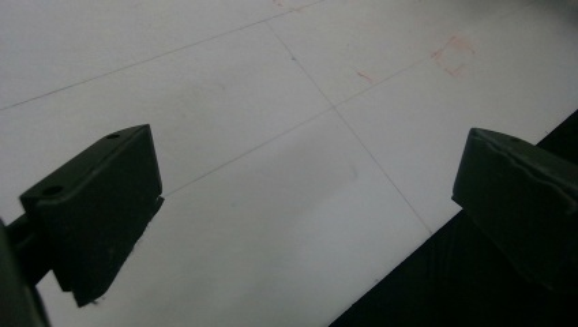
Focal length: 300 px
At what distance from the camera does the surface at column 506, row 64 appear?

approx. 26.9 cm

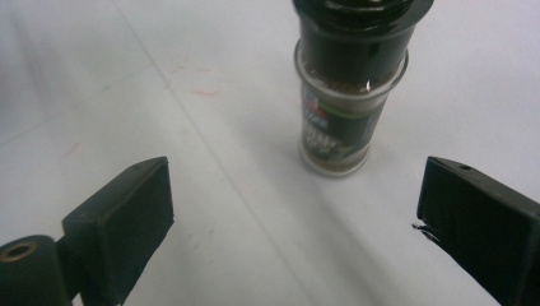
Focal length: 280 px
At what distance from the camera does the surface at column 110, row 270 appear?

approx. 6.1 cm

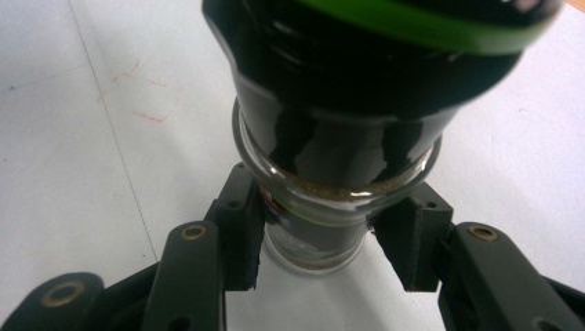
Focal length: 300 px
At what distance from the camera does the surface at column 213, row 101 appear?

approx. 16.2 cm

